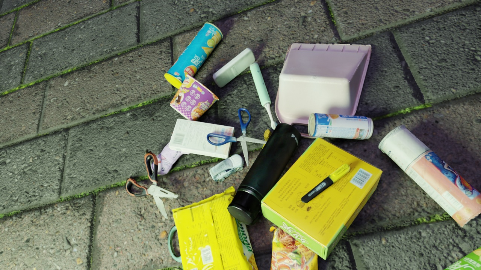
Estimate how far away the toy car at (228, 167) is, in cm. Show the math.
Edge pixels: (211, 177), (243, 158)
Physical size across the view: about 9.1 cm
Size in the image = sqrt((243 - 211)^2 + (177 - 158)^2) = 37 px
Focal length: about 340 px
Distance from the camera = focal length * physical size / size in the image = 340 * 9.1 / 37 = 83.6 cm
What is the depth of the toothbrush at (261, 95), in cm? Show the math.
Edge pixels: (252, 62), (274, 129)
Physical size across the view: about 18.7 cm
Size in the image = sqrt((274 - 252)^2 + (129 - 62)^2) = 71 px
Distance from the camera = focal length * physical size / size in the image = 340 * 18.7 / 71 = 89.5 cm
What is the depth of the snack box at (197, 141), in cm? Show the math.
Edge pixels: (171, 135), (231, 144)
Physical size across the view: about 15.8 cm
Size in the image = sqrt((231 - 171)^2 + (144 - 135)^2) = 61 px
Distance from the camera = focal length * physical size / size in the image = 340 * 15.8 / 61 = 88.1 cm
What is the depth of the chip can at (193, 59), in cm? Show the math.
Edge pixels: (217, 26), (171, 84)
Physical size across the view: about 22.2 cm
Size in the image = sqrt((217 - 171)^2 + (84 - 26)^2) = 74 px
Distance from the camera = focal length * physical size / size in the image = 340 * 22.2 / 74 = 102.0 cm
